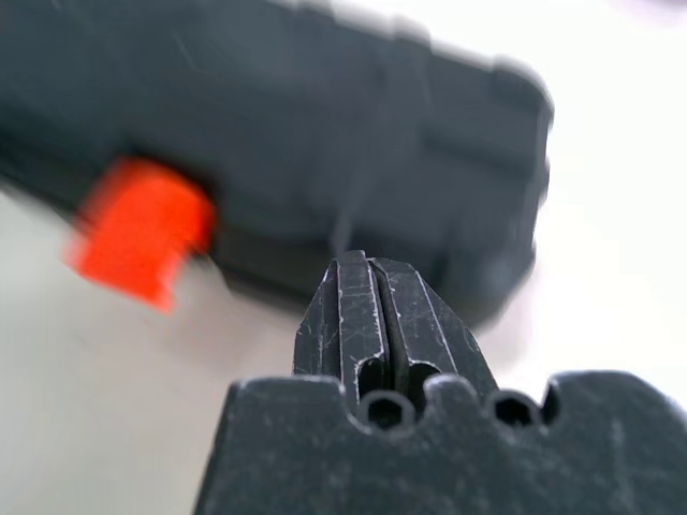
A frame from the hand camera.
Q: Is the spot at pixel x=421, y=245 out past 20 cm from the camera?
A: No.
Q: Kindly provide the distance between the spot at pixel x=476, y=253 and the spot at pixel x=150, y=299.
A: In the real scene, the spot at pixel x=476, y=253 and the spot at pixel x=150, y=299 are separated by 9.4 cm, point to point.
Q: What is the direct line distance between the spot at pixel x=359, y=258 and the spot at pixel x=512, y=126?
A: Straight-line distance, the spot at pixel x=359, y=258 to the spot at pixel x=512, y=126: 11.1 cm.
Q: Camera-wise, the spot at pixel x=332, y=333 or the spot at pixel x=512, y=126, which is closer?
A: Comparing the spot at pixel x=332, y=333 and the spot at pixel x=512, y=126, the smaller distance from the camera belongs to the spot at pixel x=332, y=333.
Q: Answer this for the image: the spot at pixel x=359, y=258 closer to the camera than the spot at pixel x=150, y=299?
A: Yes.
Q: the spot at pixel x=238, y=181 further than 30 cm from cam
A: No.
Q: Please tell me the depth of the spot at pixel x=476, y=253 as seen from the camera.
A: The estimated depth of the spot at pixel x=476, y=253 from the camera is 12.5 cm.
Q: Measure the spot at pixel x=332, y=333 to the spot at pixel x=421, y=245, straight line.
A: From the spot at pixel x=332, y=333 to the spot at pixel x=421, y=245 it is 6.1 cm.
